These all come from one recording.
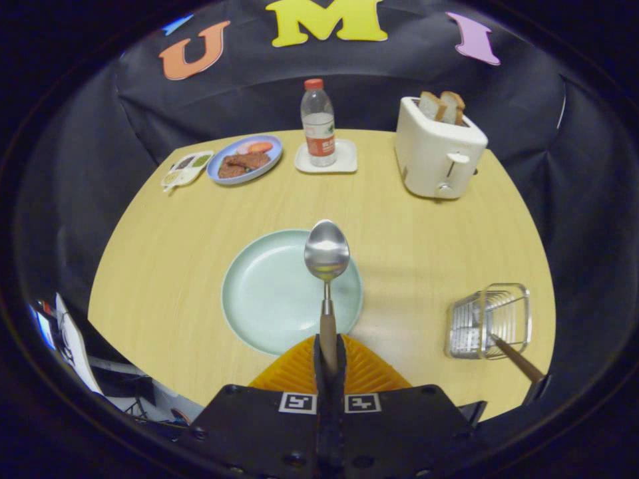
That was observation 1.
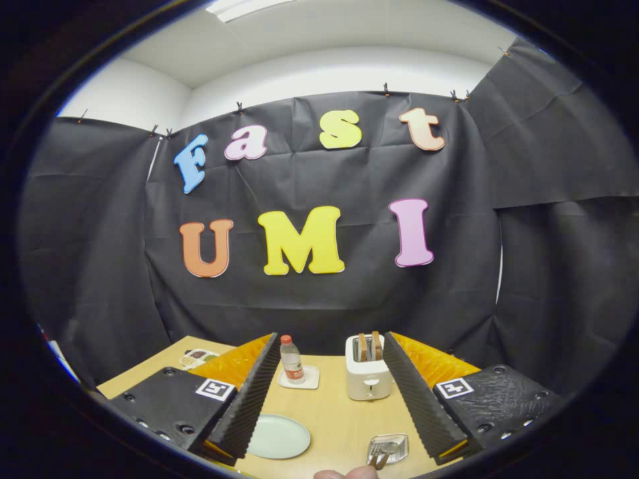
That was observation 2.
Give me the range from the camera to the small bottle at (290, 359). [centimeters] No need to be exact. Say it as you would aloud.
fifty-three centimetres
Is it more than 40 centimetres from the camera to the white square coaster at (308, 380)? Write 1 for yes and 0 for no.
1
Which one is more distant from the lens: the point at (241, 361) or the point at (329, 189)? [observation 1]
the point at (329, 189)
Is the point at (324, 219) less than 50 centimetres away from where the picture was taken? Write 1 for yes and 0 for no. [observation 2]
0
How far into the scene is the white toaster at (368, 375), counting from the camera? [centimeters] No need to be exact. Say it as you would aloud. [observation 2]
forty-one centimetres
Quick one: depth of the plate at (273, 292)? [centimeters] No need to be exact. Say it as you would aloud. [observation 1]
thirty centimetres
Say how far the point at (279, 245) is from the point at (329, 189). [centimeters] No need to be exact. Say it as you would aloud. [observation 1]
seventeen centimetres
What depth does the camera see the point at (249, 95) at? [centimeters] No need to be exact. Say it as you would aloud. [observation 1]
fifty-three centimetres
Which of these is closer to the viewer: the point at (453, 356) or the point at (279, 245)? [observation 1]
the point at (453, 356)
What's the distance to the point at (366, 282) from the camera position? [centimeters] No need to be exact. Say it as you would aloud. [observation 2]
eighty-two centimetres
